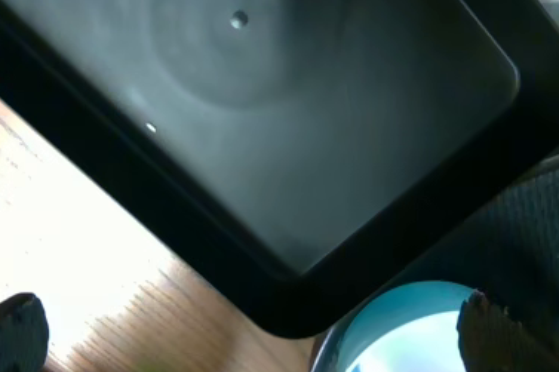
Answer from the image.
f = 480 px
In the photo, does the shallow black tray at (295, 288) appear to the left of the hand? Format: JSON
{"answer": false}

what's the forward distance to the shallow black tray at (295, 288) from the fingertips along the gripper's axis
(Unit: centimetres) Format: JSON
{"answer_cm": 13.5}

